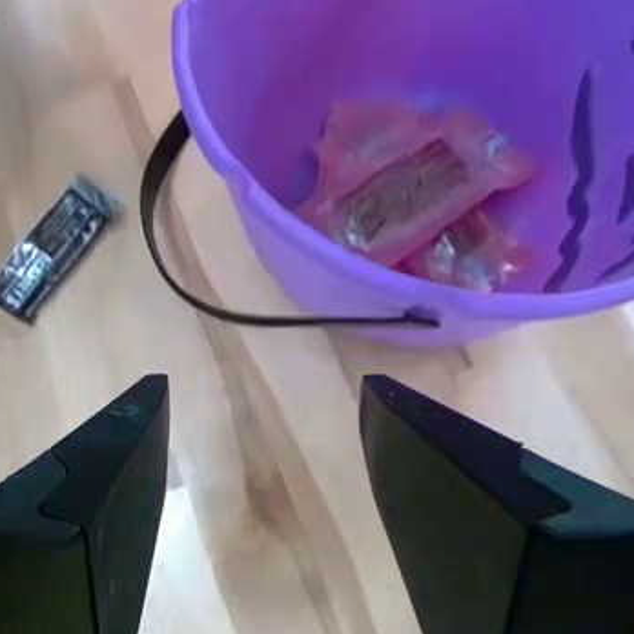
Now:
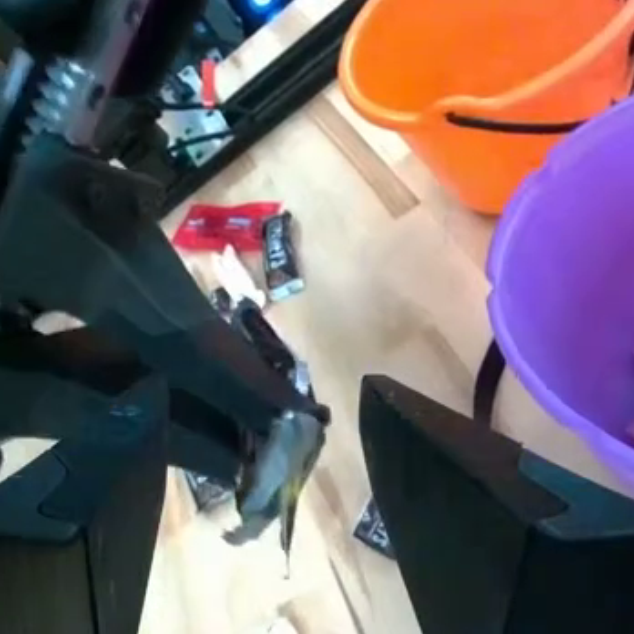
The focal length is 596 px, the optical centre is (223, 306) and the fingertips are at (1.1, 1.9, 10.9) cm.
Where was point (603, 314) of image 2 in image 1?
[295, 96]
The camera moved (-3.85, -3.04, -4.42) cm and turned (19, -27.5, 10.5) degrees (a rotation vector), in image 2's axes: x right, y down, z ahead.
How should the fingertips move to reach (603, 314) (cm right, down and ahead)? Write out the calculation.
Match in image 1: (295, 96)
Lens distortion: small
Without the rotation = (295, 96) rotated by (-19, 27.5, -10.5) degrees = (585, 247)
Disparity in y = 247 - 314 = -67 px
Pixels from centre = 247 - 306 = -59 px
Depth = (focal length · move down - pixels from centre · move ahead) / disparity = (596 · (-3.04) - (-59) · (-4.42)) / (-67) = (-1811.84 - 260.78) / (-67) = -2072.62 / (-67) = 30.9 cm
Right of the camera ≈ 20.0 cm
Down from the camera ≈ 0.4 cm
From the fingertips = (right, down, depth) - fingertips = (20.0, 0.4, 30.9) - (1.1, 1.9, 10.9) = (18.9, -1.5, 20.0) cm
Is that point where the fingertips would close? no
